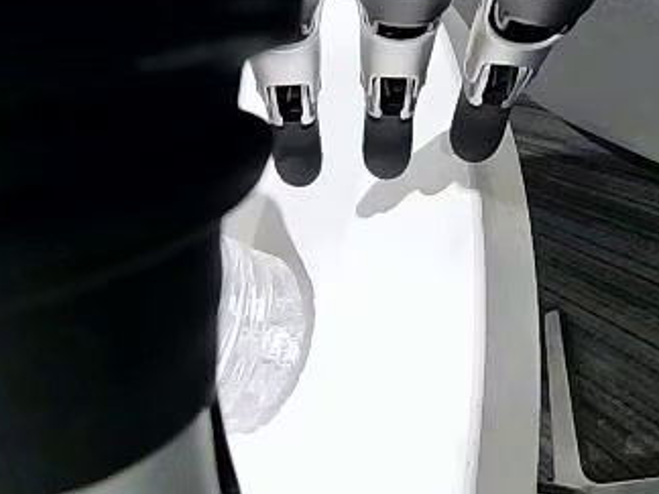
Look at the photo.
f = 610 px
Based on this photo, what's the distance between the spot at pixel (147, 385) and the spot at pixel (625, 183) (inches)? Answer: approx. 30.8 in
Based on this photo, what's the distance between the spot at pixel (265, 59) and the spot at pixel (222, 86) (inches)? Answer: approx. 2.6 in
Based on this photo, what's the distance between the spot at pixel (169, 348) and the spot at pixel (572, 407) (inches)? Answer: approx. 28.3 in
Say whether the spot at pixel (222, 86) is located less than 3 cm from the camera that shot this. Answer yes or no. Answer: no
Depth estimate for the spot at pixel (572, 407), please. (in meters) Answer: approx. 0.698 m
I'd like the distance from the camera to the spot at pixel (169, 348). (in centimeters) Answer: approx. 6.1 cm
